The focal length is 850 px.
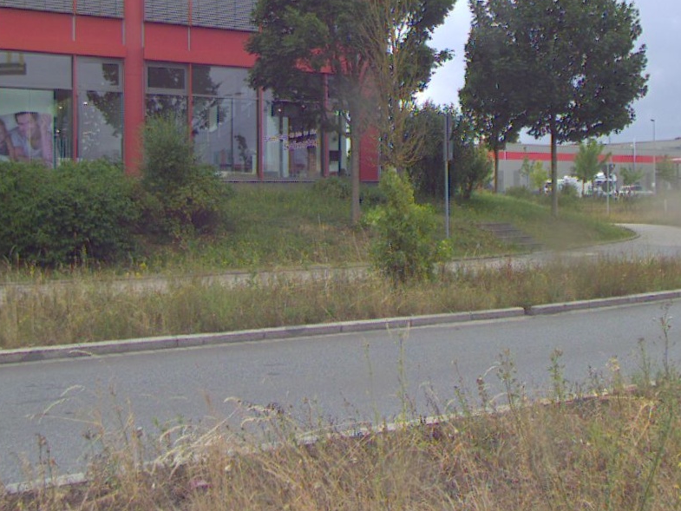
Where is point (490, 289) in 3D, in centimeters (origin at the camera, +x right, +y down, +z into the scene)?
(212, 46, 1251)

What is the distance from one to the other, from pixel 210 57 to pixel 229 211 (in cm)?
737

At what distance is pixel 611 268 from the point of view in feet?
45.5

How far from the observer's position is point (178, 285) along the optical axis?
31.8ft

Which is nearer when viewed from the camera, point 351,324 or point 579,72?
point 351,324

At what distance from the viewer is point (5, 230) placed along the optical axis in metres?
14.8

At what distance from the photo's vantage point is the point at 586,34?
76.0 ft

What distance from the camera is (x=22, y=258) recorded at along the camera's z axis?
49.5 feet

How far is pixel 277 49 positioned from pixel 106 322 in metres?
12.1

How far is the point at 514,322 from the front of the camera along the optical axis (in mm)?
10768

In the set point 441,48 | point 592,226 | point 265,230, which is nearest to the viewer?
point 265,230

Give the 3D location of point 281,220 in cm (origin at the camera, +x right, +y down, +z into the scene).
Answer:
(-141, -79, 2018)

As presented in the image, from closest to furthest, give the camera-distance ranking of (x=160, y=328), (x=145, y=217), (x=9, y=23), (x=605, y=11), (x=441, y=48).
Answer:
(x=160, y=328) < (x=145, y=217) < (x=441, y=48) < (x=9, y=23) < (x=605, y=11)

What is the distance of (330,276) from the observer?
1097 cm

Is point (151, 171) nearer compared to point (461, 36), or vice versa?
point (151, 171)

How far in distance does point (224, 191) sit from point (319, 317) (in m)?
9.38

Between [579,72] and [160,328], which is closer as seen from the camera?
[160,328]

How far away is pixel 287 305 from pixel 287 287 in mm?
439

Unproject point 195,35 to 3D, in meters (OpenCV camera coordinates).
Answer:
(-4.44, -6.47, 25.45)

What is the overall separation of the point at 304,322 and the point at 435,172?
17.7 metres

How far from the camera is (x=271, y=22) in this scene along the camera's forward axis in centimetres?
2059

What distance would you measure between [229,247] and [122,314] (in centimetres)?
804

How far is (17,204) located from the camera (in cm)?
1465
